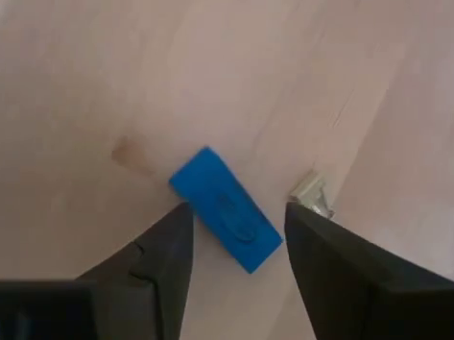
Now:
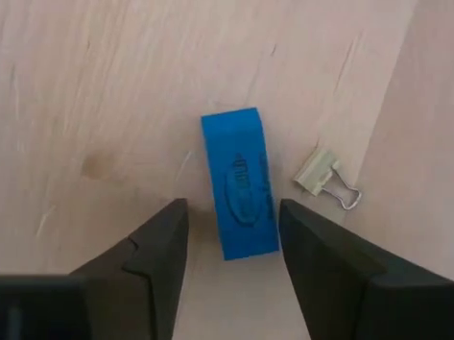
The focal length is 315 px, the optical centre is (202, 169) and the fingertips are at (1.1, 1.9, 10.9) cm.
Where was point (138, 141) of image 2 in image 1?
[166, 145]
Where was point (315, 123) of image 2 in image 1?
[315, 147]
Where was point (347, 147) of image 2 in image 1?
[333, 175]
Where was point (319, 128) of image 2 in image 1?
[317, 152]
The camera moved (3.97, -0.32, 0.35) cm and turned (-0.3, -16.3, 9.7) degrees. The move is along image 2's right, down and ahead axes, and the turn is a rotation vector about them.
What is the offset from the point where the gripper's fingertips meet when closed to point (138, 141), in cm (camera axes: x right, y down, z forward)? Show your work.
Match in image 1: (166, 145)
Lens distortion: small
Without the rotation = (166, 145) rotated by (0.3, 16.3, -9.7) degrees = (252, 142)
Parallax in x = 252 - 138 = 114 px
Pixels from centre = 252 - 202 = 50 px
Depth = (focal length × move right - pixels from centre × move ahead) / parallax = (315 × 3.97 - 50 × 0.35) / 114 = (1250.55 - 17.5) / 114 = 1233.05 / 114 = 10.8 cm
Right of the camera = (x - centre x) × depth / focal length = (138 - 202) × 10.8 / 315 = -2.2 cm
Down from the camera = (y - centre y) × depth / focal length = (141 - 169) × 10.8 / 315 = -1.0 cm
Offset = (right, down, depth) - fingertips = (-2.2, -1.0, 10.8) - (1.1, 1.9, 10.9) = (-3.3, -2.9, -0.1) cm
Would the fingertips close on that exact spot? no
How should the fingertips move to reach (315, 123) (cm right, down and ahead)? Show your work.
Match in image 1: (315, 147)
Lens distortion: small
Without the rotation = (315, 147) rotated by (0.3, 16.3, -9.7) degrees = (424, 111)
Parallax in x = 424 - 315 = 109 px
Pixels from centre = 424 - 202 = 222 px
Depth = (focal length × move right - pixels from centre × move ahead) / parallax = (315 × 3.97 - 222 × 0.35) / 109 = (1250.55 - 77.7) / 109 = 1172.85 / 109 = 10.8 cm
Right of the camera = (x - centre x) × depth / focal length = (315 - 202) × 10.8 / 315 = 3.9 cm
Down from the camera = (y - centre y) × depth / focal length = (123 - 169) × 10.8 / 315 = -1.6 cm
Offset = (right, down, depth) - fingertips = (3.9, -1.6, 10.8) - (1.1, 1.9, 10.9) = (2.8, -3.5, -0.1) cm
Would the fingertips close on that exact spot? no
